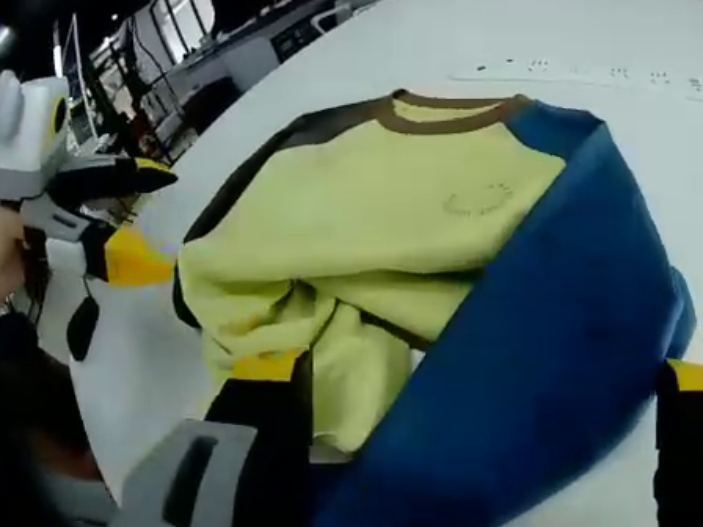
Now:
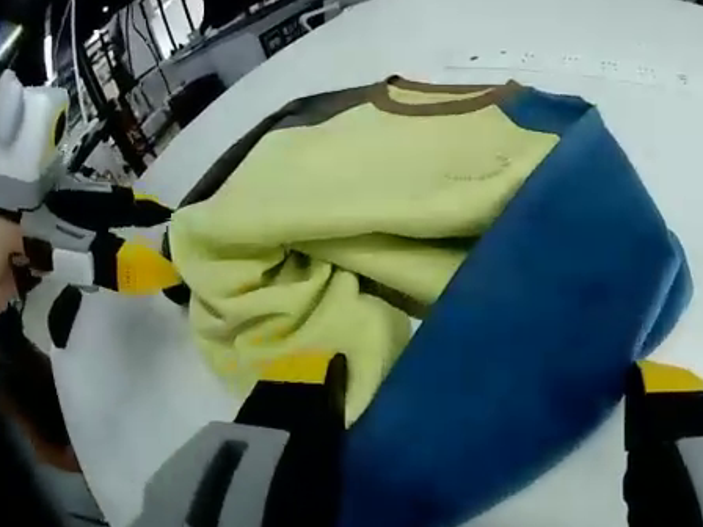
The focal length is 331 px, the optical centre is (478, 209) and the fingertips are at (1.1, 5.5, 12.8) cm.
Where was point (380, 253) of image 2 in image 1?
[384, 288]
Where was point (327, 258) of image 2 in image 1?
[331, 292]
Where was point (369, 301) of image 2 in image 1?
[371, 335]
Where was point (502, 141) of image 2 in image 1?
[507, 164]
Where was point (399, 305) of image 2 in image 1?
[402, 337]
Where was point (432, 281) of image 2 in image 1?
[434, 318]
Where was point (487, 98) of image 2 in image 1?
[493, 114]
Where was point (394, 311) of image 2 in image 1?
[397, 344]
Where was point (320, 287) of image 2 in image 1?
[324, 323]
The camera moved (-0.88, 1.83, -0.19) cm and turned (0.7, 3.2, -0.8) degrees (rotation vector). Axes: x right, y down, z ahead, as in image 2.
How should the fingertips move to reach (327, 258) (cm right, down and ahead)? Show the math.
Same point in image 1: (331, 292)
Lens distortion: too large to triangulate
Depth ≈ 14.7 cm
Right of the camera ≈ -7.3 cm
Down from the camera ≈ 2.3 cm
From the fingertips = (right, down, depth) - fingertips = (-7.3, 2.3, 14.7) - (1.1, 5.5, 12.8) = (-8.4, -3.2, 1.9) cm
Would closing now pinch that exact spot? no
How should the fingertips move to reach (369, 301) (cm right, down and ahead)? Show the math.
Same point in image 1: (371, 335)
Lens distortion: too large to triangulate
Depth ≈ 14.0 cm
Right of the camera ≈ -4.9 cm
Down from the camera ≈ 4.2 cm
From the fingertips = (right, down, depth) - fingertips = (-4.9, 4.2, 14.0) - (1.1, 5.5, 12.8) = (-6.0, -1.3, 1.2) cm
Would closing now pinch that exact spot? no
